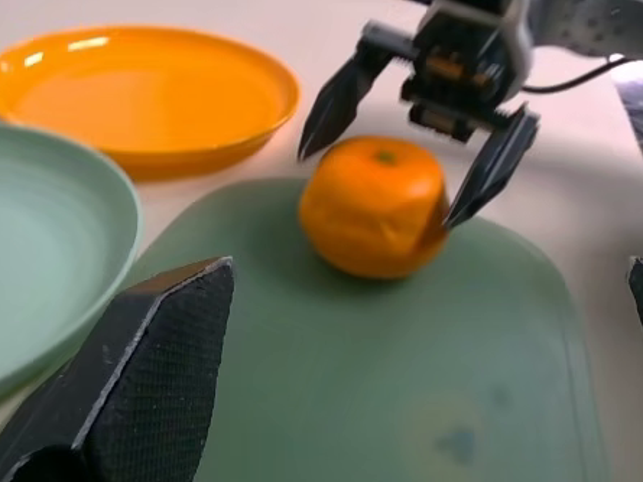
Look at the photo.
(1) how wide would u say the round orange at column 374, row 195 is
Solution: About 0.067 m.
(2) Which object lies further away from the lens, the round orange at column 374, row 195 or the yellow plate at column 211, row 123?
Solution: The yellow plate is the farther one.
(3) How far from the yellow plate at column 211, row 123 is the round orange at column 374, row 195?
Solution: 0.178 m
(4) What's the z-distance of the green plate at column 28, row 218 from the camera?
Solution: I'd estimate 0.274 m.
